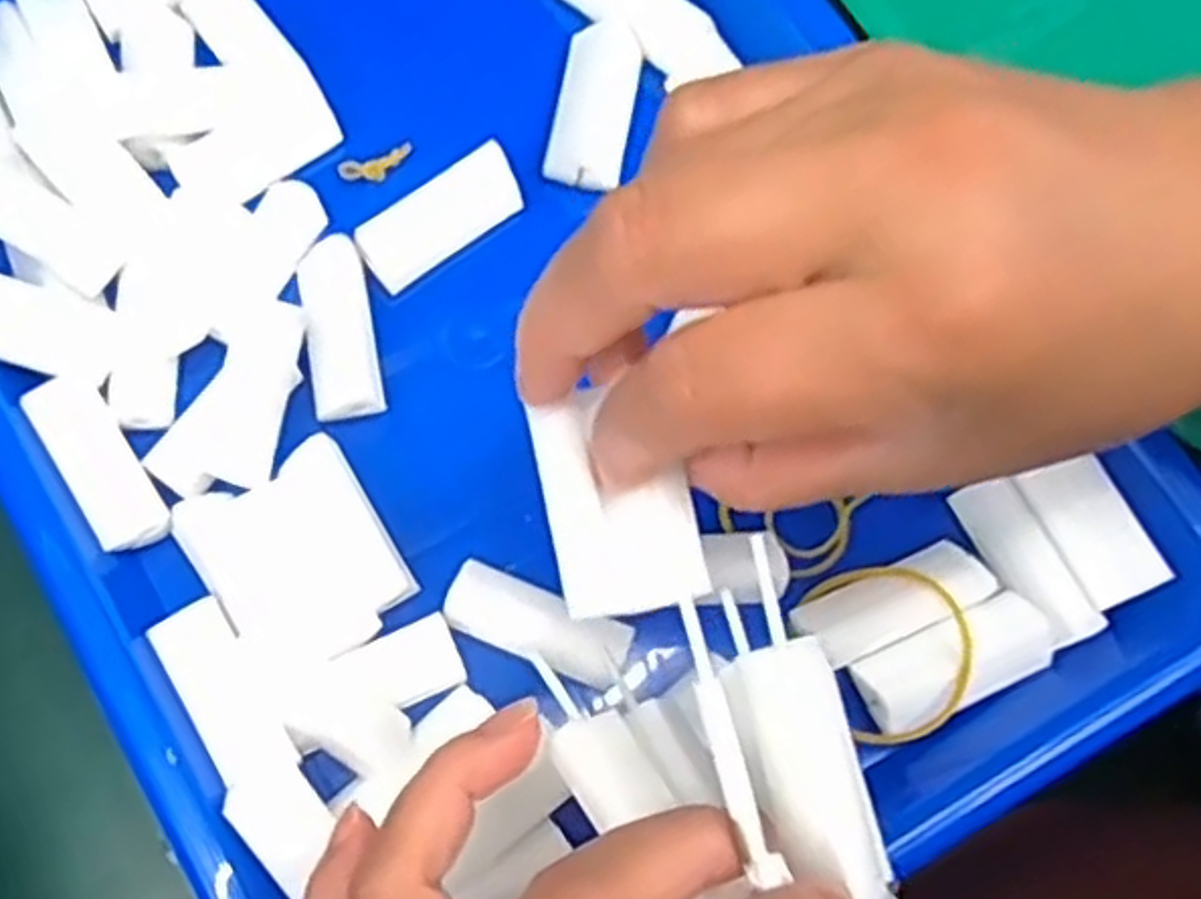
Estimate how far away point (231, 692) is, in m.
0.270
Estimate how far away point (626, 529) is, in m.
0.212
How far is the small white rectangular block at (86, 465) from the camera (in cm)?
28.6
